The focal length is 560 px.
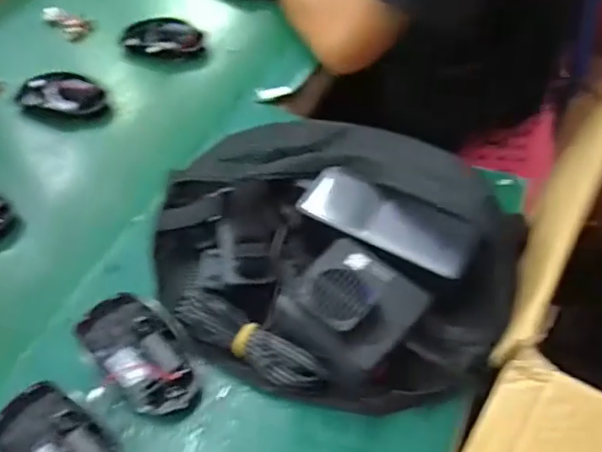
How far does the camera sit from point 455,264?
0.39m

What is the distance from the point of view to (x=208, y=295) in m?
0.40

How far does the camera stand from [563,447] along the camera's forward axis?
0.32m

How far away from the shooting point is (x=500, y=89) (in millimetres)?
875

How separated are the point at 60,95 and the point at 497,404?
0.53 m

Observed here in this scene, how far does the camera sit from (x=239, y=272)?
39.2 cm

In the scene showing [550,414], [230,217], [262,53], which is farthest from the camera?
[262,53]

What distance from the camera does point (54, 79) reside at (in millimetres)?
610

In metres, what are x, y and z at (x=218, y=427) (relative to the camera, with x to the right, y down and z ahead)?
(-0.056, 0.135, 0.369)

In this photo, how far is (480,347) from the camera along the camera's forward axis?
0.38 m

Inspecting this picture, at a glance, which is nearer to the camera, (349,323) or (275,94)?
(349,323)

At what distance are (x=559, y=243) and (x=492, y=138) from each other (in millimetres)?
557

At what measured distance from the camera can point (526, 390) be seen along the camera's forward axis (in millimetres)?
331

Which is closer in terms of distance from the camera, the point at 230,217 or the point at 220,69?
the point at 230,217

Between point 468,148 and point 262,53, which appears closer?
point 262,53

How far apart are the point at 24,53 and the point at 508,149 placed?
74.5 cm

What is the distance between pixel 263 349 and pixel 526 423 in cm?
16.9

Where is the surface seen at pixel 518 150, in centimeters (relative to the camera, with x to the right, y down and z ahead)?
(36.1, -12.4, 93.4)

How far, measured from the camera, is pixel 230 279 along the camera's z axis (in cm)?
38.8

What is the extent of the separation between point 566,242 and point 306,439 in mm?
221

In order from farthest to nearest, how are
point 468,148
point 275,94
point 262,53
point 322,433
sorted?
point 468,148 > point 262,53 > point 275,94 > point 322,433

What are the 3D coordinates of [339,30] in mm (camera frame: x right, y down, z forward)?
(39, -197, 572)

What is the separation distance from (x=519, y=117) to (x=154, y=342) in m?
0.74
